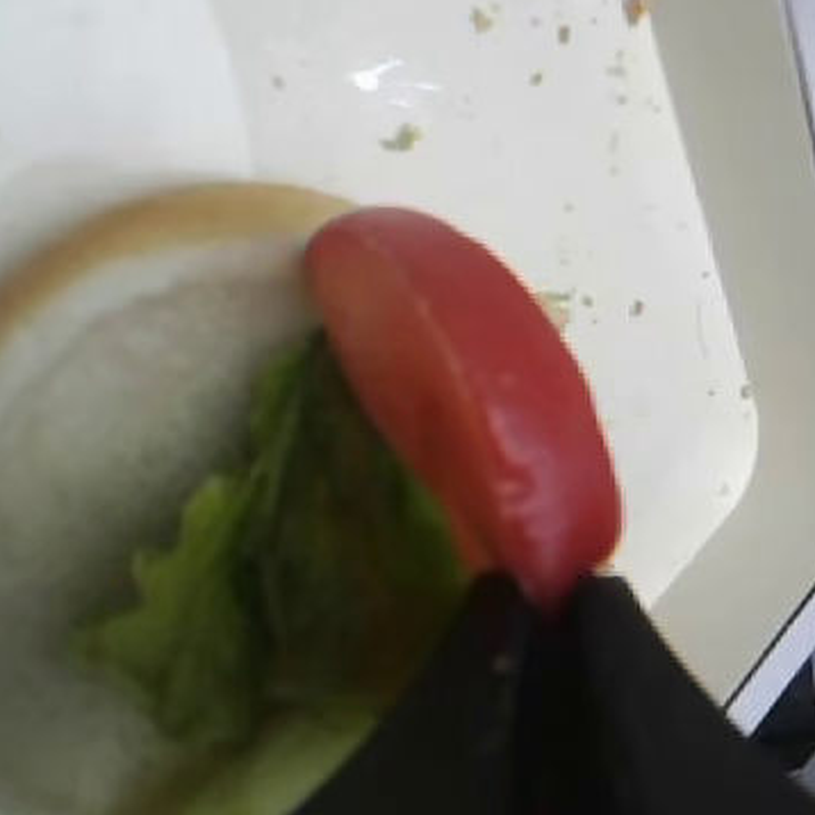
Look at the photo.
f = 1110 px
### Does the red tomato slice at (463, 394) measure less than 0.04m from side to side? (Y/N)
Y

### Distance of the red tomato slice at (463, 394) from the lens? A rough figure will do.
11cm

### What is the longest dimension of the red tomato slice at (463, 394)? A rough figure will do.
5cm

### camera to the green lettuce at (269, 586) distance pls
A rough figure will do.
13cm

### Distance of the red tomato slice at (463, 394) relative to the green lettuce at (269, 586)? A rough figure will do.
4cm

